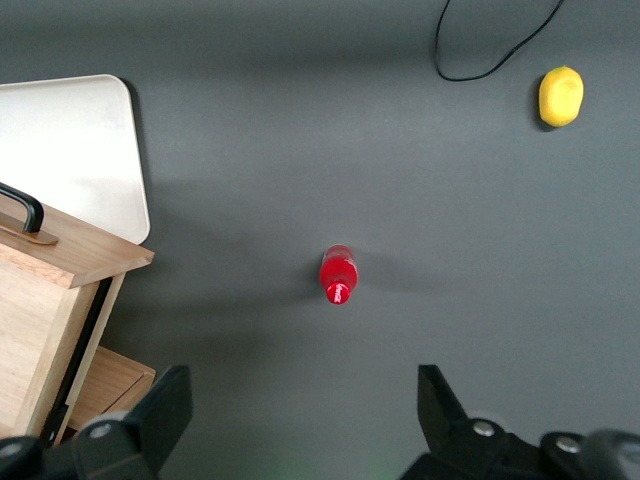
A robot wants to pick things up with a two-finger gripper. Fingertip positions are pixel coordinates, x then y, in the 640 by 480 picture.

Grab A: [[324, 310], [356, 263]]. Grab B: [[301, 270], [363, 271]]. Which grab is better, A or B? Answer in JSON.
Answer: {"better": "A", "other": "slips"}

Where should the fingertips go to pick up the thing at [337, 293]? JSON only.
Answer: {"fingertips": [[313, 297], [359, 267]]}

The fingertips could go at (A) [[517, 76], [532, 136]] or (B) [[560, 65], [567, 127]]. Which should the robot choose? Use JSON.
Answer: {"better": "B", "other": "misses"}

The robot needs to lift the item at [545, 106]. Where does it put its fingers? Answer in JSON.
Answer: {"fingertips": [[525, 93], [583, 99]]}

